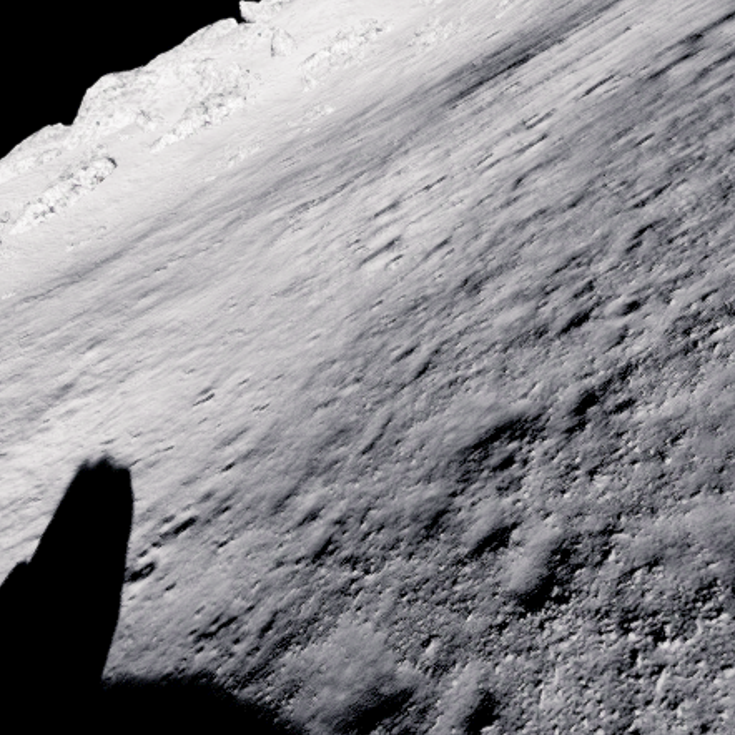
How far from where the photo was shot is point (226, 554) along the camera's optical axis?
10.9 metres

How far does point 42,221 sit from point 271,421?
1971 inches

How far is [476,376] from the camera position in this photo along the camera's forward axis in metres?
9.88

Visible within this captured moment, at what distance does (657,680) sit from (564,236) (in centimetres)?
882

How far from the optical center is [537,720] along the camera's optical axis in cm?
516

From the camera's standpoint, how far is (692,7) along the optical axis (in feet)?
54.9

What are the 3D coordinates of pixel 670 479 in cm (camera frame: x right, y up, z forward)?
(346, -126, 603)

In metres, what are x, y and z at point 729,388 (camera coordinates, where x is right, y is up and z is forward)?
(4.37, -0.24, 6.34)

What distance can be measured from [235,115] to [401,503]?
188 feet

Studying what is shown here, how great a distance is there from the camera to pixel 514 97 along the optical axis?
822 inches

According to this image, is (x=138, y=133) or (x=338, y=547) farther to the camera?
(x=138, y=133)

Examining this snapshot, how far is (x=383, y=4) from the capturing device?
59215mm

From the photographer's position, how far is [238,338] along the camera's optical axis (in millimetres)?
19176

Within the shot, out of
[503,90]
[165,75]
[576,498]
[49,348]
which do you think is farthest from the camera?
[165,75]

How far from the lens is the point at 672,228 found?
362 inches

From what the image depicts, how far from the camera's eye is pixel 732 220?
328 inches

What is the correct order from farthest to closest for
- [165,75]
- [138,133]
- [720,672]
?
[165,75]
[138,133]
[720,672]

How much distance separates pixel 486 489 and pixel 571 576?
193cm

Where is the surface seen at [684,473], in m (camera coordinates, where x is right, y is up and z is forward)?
(3.58, -1.18, 5.98)

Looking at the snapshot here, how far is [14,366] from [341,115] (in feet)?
106

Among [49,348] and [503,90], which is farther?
[49,348]

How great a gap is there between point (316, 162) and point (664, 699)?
33.9m

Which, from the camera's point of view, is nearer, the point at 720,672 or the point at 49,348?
the point at 720,672
